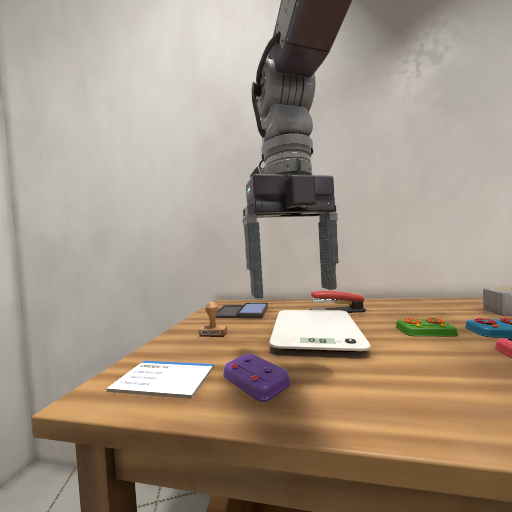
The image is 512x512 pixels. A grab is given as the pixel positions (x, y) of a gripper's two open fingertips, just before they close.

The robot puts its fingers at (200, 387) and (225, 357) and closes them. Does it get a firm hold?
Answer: No

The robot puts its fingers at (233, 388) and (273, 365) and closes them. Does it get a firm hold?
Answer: Yes

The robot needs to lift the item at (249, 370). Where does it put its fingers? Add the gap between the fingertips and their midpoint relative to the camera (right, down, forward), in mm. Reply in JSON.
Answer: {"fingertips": [[250, 402], [291, 373]], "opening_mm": 80, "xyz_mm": [22, 170, 294]}

